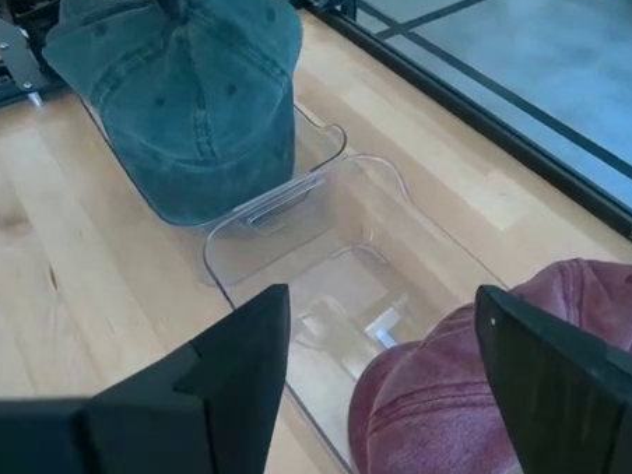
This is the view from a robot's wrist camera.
I wonder if the point at (285, 199) is further away from the camera than the point at (492, 182). Yes or no? Answer: No.
I wonder if the point at (421, 456) is further away from the camera than the point at (141, 25). Yes or no? Answer: No.
I wonder if the point at (543, 415) is further away from the camera than the point at (469, 39). Yes or no? Answer: No.
distance from camera to the point at (241, 134), in millimeters? Answer: 364 mm.
Say how far the point at (492, 182) is from the point at (285, 199). Give it in millimeters. Answer: 265 mm.
